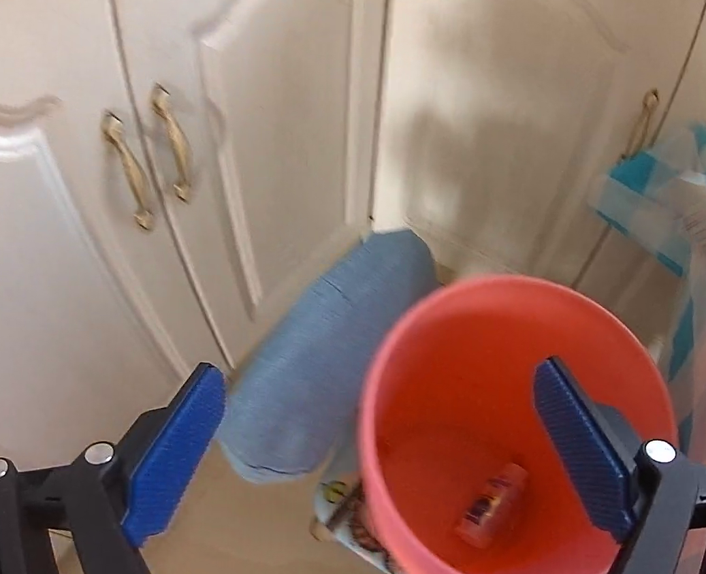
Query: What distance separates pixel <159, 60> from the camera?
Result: I'd say 29.5 cm.
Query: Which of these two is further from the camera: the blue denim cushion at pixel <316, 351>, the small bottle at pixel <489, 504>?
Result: The small bottle, by depth.
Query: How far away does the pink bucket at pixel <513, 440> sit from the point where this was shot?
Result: 39.4 cm from the camera.
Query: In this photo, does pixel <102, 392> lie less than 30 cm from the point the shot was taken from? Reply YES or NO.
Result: NO
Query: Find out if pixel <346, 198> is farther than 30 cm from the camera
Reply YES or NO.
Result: YES
